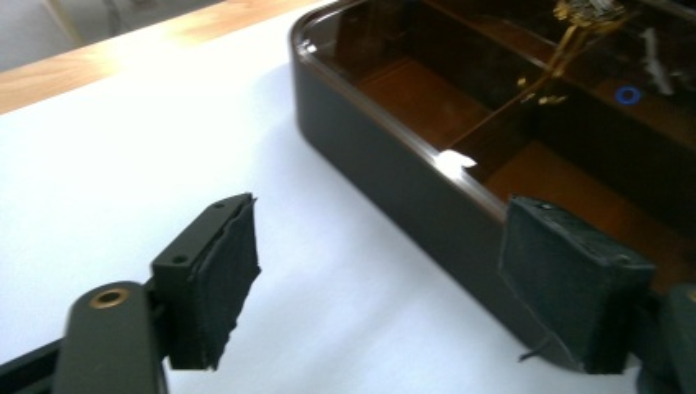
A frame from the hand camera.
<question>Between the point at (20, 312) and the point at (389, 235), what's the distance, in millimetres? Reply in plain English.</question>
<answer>Going straight from the point at (20, 312) to the point at (389, 235) covers 187 mm.</answer>
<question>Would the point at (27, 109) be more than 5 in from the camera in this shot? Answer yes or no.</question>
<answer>Yes</answer>
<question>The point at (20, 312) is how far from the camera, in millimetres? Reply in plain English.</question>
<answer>The camera sees the point at (20, 312) at a depth of 169 mm.</answer>
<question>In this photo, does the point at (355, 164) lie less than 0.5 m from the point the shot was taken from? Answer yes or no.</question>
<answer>Yes</answer>
